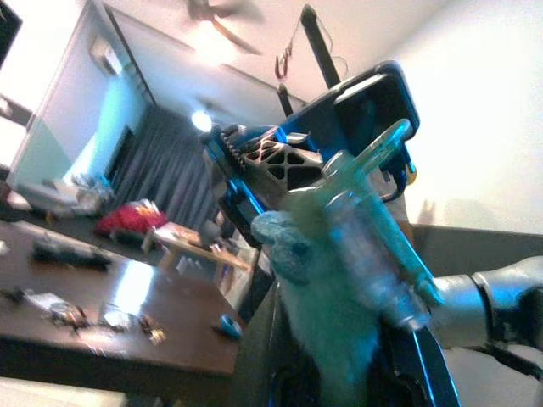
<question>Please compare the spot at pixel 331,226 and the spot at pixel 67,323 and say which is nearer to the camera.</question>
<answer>the spot at pixel 331,226</answer>
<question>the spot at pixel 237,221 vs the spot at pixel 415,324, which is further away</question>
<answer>the spot at pixel 237,221</answer>
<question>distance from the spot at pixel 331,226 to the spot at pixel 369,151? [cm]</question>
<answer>2.6 cm</answer>
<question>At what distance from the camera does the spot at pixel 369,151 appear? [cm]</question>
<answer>8.5 cm</answer>
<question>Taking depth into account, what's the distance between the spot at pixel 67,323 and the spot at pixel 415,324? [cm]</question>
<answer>60.4 cm</answer>
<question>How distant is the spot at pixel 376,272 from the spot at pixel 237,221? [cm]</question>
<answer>7.5 cm</answer>
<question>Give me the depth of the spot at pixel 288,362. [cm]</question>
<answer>6.6 cm</answer>
